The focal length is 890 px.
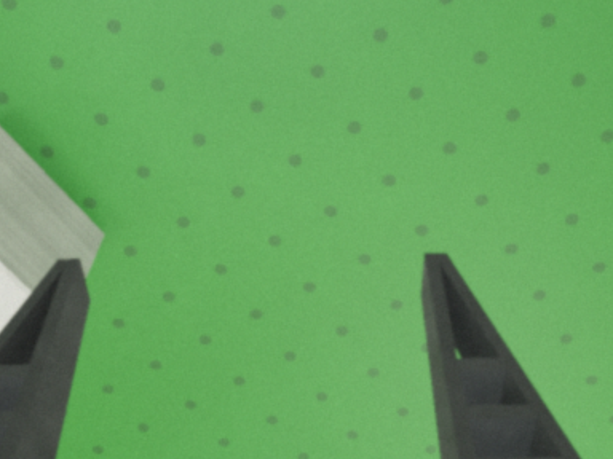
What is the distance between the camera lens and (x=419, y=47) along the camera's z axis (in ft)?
0.74

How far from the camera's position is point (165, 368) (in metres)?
0.28

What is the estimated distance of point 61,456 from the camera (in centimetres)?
30.4

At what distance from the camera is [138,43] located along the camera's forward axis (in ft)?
0.75

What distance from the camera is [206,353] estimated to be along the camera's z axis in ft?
0.92

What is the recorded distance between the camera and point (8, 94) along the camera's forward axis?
236mm

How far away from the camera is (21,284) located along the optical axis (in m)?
0.21
